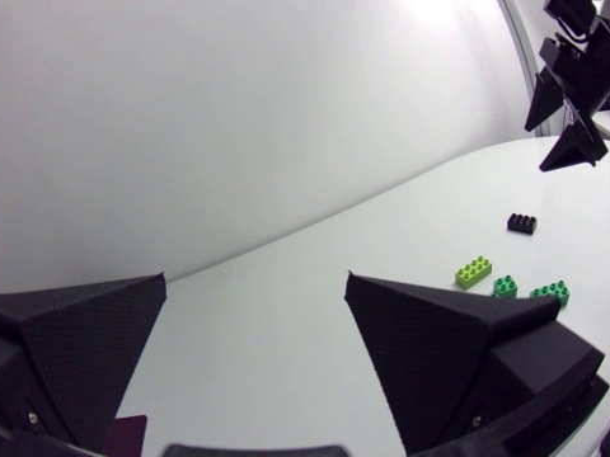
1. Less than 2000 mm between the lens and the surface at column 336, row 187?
yes
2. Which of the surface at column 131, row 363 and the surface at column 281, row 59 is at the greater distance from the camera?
the surface at column 281, row 59
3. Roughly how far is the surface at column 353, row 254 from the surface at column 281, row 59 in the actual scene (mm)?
556 mm
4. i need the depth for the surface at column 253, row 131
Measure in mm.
752 mm
